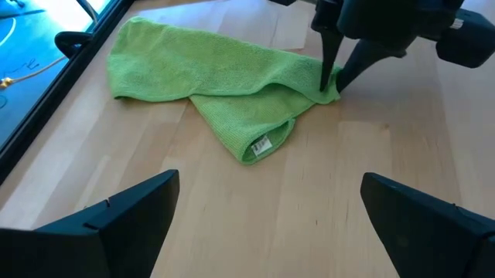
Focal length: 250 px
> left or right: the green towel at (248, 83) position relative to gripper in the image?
left
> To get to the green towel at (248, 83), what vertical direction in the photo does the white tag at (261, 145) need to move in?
up
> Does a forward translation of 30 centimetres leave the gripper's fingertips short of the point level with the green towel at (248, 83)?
no
